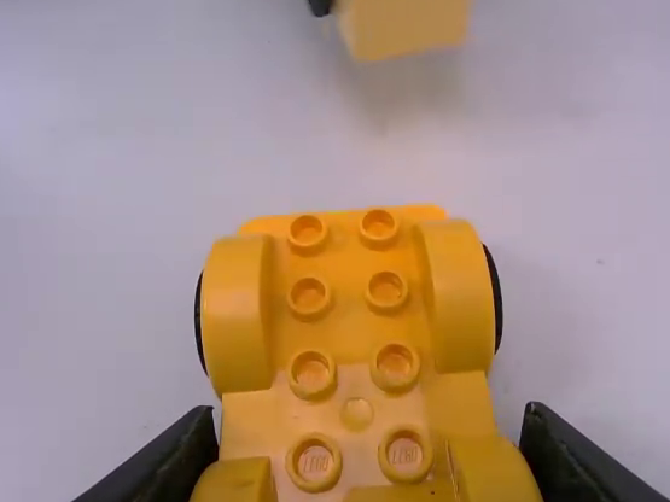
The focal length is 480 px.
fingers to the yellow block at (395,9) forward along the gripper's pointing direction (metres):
0.061
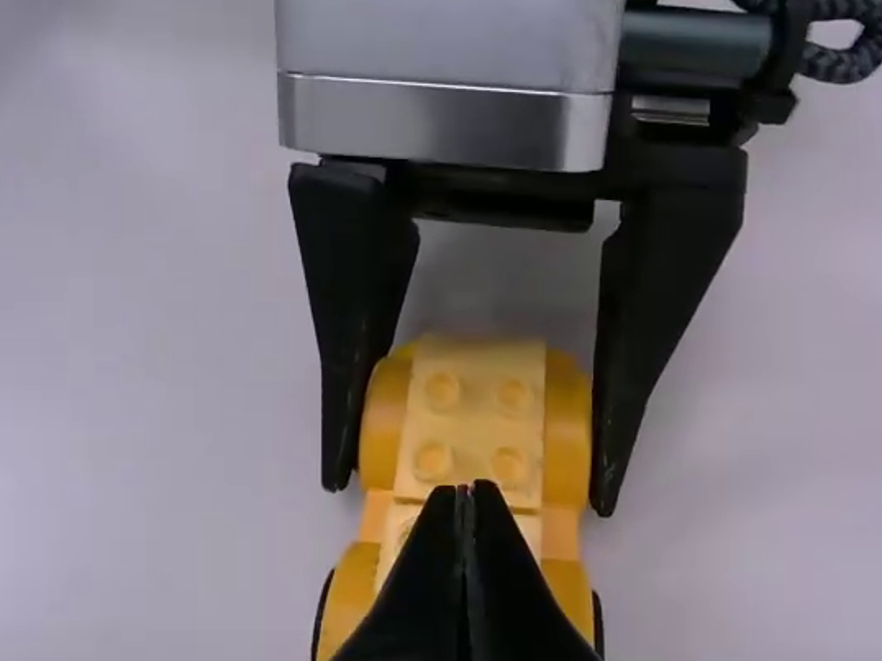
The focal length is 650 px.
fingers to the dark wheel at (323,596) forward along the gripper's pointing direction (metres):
0.027
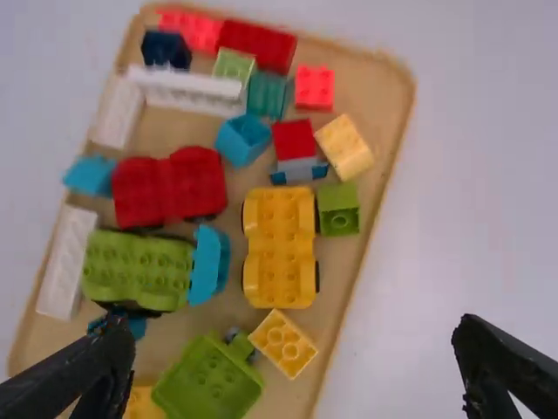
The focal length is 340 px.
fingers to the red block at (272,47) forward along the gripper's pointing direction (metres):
0.255
